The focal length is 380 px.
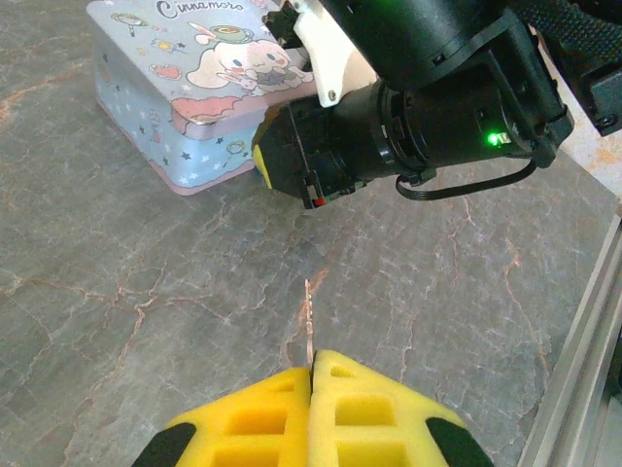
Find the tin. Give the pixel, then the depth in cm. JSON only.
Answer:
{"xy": [175, 106], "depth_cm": 23.0}

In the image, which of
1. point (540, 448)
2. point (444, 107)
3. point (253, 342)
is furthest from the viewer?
point (540, 448)

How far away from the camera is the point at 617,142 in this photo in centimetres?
59.2

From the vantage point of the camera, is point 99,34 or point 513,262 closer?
point 99,34

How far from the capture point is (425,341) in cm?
29.6

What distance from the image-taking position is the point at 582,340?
36.7 centimetres

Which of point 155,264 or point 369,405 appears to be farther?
point 155,264

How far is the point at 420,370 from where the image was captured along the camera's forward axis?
280 millimetres

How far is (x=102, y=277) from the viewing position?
0.23 m

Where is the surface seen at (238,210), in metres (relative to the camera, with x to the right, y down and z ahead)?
(-0.053, -0.019, 0.301)

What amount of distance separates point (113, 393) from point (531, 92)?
25.1cm

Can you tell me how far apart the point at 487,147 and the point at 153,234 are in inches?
8.32

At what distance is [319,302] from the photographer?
11.06 inches

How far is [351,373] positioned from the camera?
0.08 meters

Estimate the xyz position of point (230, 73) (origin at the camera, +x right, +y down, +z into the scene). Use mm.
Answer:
(-53, -113, 269)

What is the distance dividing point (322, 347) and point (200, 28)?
0.25 metres

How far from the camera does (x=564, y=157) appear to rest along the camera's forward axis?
59.9cm

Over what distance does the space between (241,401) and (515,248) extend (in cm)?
41.5
